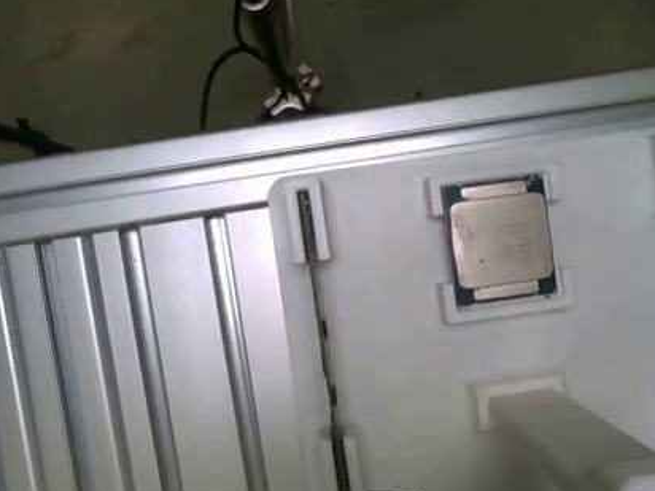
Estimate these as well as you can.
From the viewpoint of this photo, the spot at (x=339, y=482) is 259 mm away.
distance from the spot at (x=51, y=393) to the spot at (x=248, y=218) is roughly 123 mm
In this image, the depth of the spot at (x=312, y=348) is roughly 282 mm.
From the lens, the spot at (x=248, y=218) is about 291 mm away.
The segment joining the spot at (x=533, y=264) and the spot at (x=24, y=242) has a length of 230 mm.
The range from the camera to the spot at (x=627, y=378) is 278 mm.
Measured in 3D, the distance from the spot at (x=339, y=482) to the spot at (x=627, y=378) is 139 mm.
